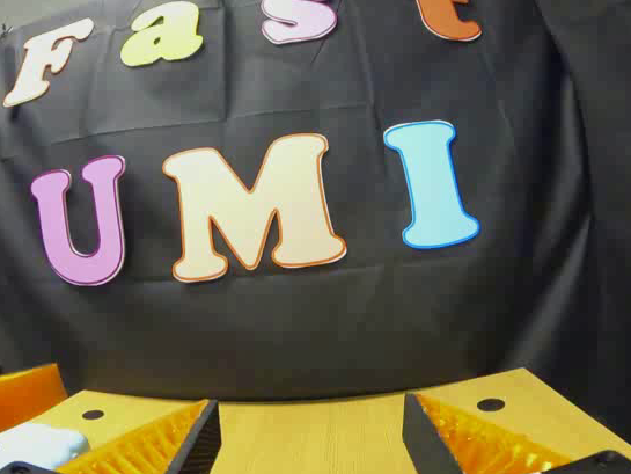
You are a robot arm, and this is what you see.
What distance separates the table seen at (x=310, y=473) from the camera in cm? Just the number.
48.2
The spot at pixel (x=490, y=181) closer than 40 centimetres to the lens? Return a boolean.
False
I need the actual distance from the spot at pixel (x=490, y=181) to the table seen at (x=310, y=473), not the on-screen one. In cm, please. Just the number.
72.5
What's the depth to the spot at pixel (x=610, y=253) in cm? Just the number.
65.9
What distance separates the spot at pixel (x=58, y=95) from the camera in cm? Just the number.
75.9
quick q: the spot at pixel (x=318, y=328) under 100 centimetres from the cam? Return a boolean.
True
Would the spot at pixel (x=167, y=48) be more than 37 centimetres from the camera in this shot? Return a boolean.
True
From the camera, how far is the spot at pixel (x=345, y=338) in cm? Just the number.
74.1
